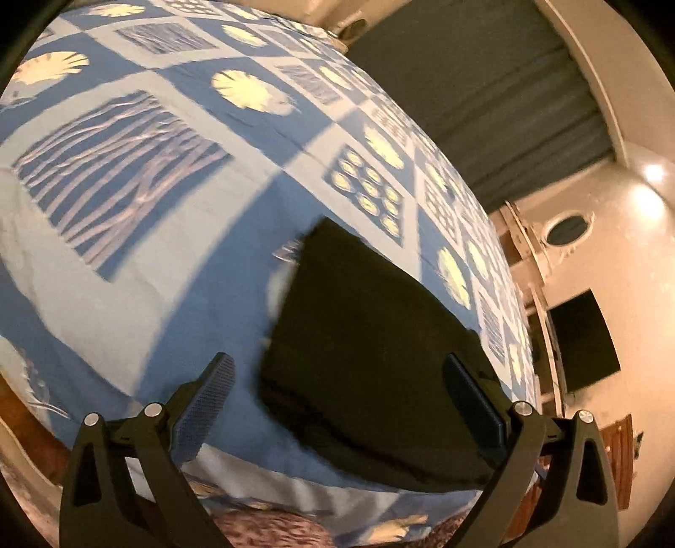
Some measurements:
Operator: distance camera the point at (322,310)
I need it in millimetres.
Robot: 185 millimetres
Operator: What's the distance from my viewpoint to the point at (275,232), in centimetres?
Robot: 20.7 centimetres
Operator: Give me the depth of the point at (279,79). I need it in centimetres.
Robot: 36.0 centimetres
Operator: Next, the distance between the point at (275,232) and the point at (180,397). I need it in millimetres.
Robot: 158 millimetres
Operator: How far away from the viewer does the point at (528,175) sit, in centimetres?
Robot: 247.8 centimetres
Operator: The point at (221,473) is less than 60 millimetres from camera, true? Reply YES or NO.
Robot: NO
